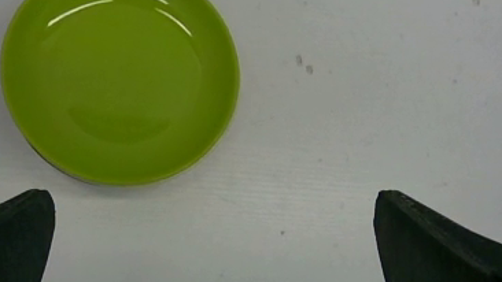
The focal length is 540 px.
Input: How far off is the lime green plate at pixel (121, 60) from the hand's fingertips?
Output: 251 millimetres
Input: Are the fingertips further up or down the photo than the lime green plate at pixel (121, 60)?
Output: down
